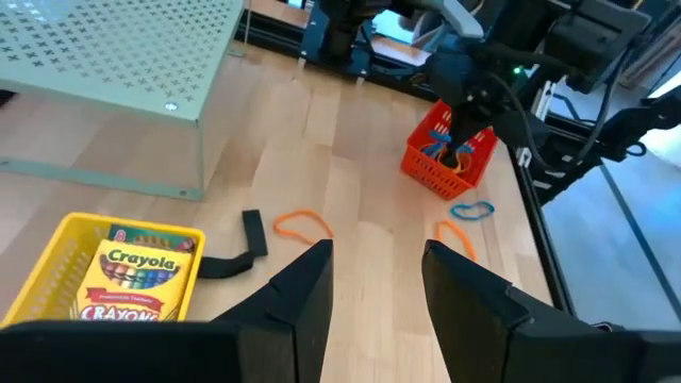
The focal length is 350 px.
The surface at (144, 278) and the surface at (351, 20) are 0.475 m apart.
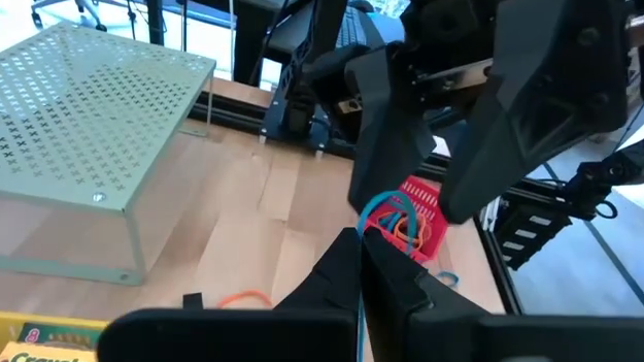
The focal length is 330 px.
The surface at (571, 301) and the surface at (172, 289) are 1.855 m apart.
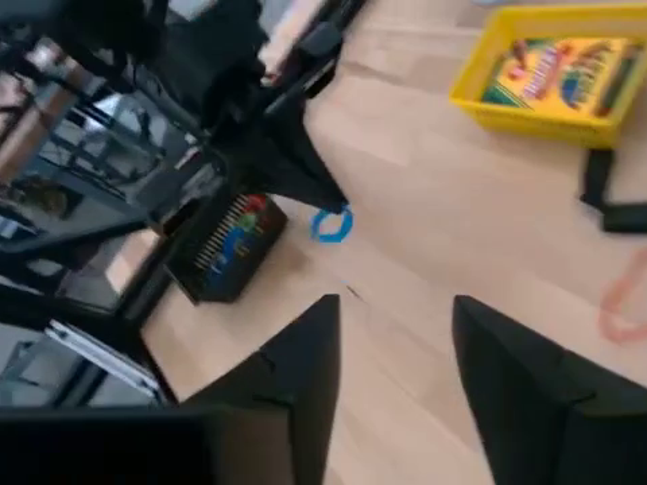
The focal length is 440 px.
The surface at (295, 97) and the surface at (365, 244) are 0.210 m apart.
